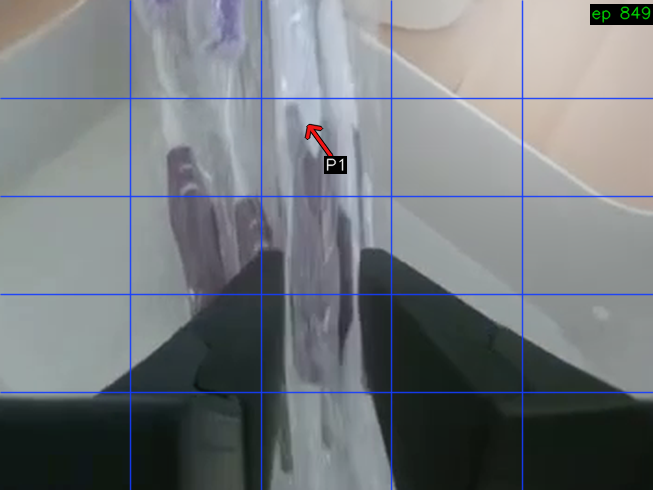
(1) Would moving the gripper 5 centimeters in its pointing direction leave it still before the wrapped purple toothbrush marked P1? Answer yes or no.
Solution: No
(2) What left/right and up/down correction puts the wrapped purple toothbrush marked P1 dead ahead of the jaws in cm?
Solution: 0.3 centimeters to the left, 2.1 centimeters up
